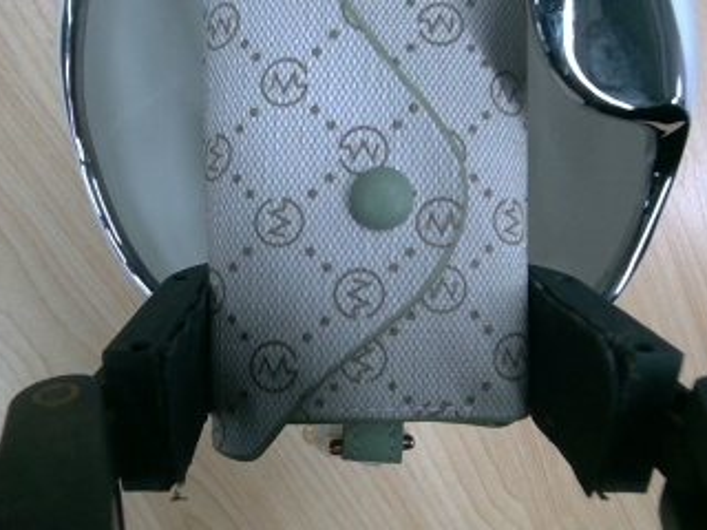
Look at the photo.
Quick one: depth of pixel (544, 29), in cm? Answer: 7.9 centimetres
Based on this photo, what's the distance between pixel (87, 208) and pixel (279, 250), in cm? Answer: 11.6 centimetres
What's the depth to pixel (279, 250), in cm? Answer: 7.9 centimetres
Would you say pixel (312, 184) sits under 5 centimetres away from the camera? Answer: Nope
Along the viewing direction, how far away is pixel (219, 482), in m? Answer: 0.194 metres
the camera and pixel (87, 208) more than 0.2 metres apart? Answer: Nope
